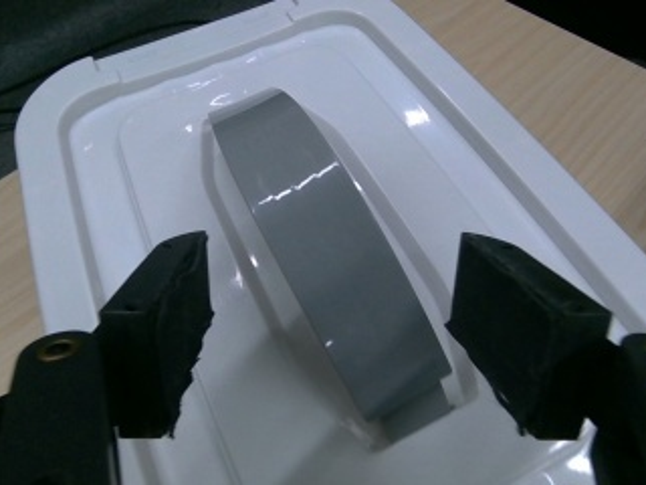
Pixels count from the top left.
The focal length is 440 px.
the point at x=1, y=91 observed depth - 1223 mm
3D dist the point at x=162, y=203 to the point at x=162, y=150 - 41 mm
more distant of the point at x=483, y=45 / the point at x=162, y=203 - the point at x=483, y=45
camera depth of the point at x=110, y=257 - 259 mm
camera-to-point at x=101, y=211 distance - 273 mm
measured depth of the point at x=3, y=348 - 252 mm
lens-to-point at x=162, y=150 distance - 293 mm
